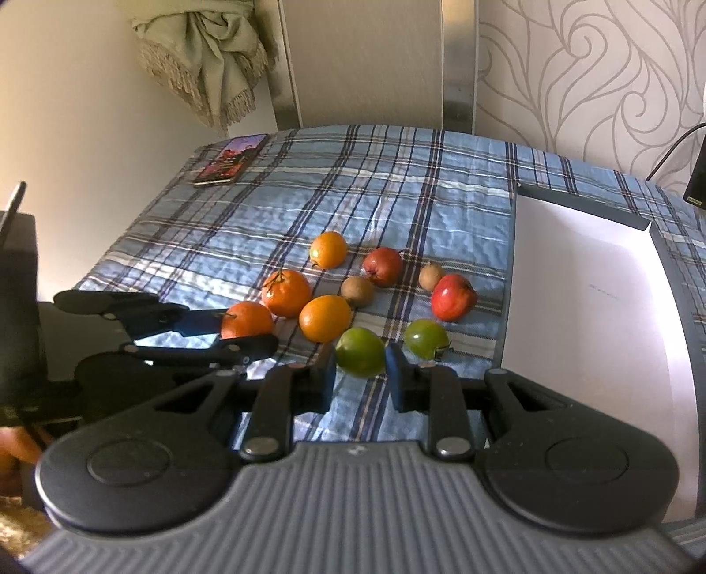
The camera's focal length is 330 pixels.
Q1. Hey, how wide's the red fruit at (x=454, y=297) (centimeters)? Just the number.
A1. 3.4

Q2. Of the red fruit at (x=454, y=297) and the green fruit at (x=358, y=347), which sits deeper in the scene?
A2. red fruit

